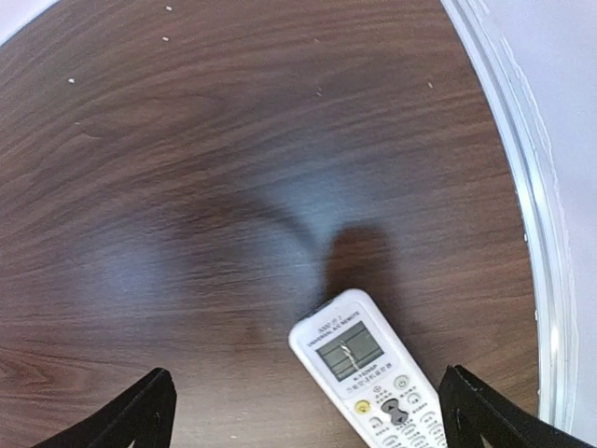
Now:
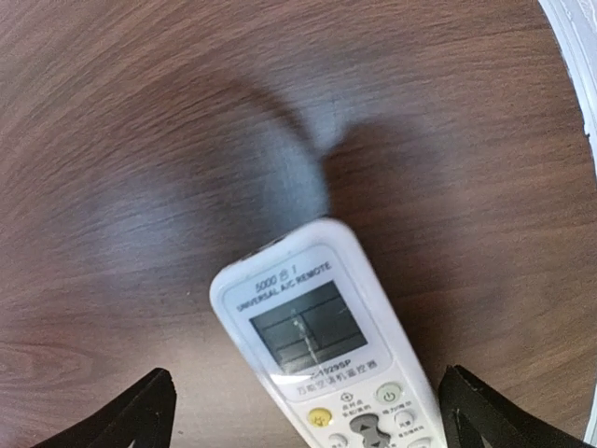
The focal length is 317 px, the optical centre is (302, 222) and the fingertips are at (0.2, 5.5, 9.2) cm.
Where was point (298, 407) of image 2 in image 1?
[349, 402]
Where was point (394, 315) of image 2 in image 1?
[397, 337]
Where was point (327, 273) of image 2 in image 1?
[358, 317]
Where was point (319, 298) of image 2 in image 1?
[355, 331]
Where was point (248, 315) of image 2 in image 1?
[314, 347]
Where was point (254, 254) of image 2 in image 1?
[315, 312]
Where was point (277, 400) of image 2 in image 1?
[335, 400]
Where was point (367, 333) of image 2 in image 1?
[384, 347]
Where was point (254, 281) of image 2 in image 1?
[316, 327]
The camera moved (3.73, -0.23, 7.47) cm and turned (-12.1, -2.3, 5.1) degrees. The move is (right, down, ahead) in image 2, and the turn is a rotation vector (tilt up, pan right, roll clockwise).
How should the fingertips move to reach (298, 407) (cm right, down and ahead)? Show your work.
Match in image 1: (349, 402)
Lens distortion: too large to triangulate
Estimated depth ≈ 9.3 cm
Right of the camera ≈ -0.1 cm
Down from the camera ≈ 6.2 cm
From the fingertips = (right, down, depth) - fingertips = (-0.1, 6.2, 9.3) - (0.2, 5.5, 9.2) = (-0.3, 0.7, 0.1) cm
If I closed now, would that point be between the fingertips? yes
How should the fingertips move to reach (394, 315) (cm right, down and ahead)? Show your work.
Match in image 1: (397, 337)
Lens distortion: too large to triangulate
Estimated depth ≈ 8.7 cm
Right of the camera ≈ 2.7 cm
Down from the camera ≈ 2.7 cm
From the fingertips = (right, down, depth) - fingertips = (2.7, 2.7, 8.7) - (0.2, 5.5, 9.2) = (2.5, -2.8, -0.5) cm
If I closed now, would that point be between the fingertips? no
